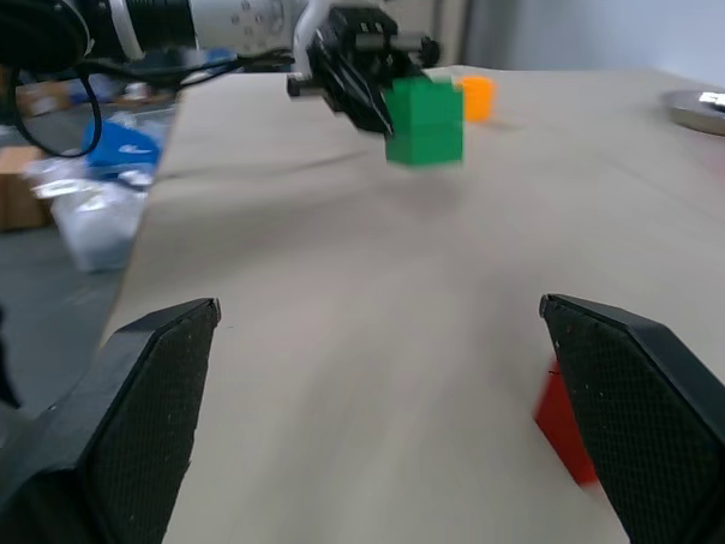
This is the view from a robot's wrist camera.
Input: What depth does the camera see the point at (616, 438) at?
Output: 7.5 centimetres
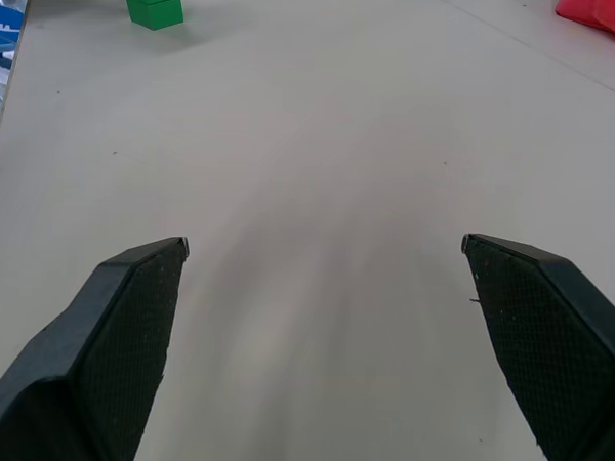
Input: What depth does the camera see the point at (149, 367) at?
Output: 7.6 centimetres
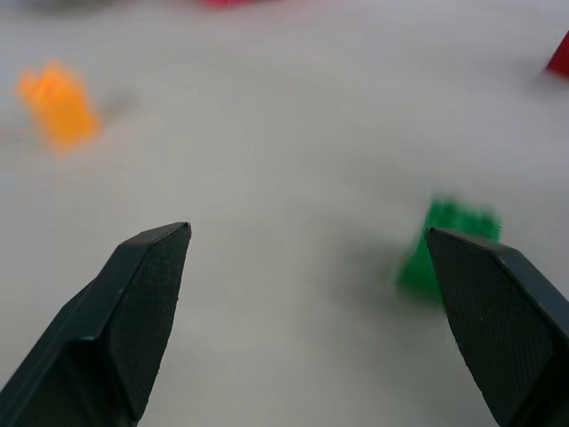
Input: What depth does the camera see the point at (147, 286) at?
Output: 7.1 centimetres
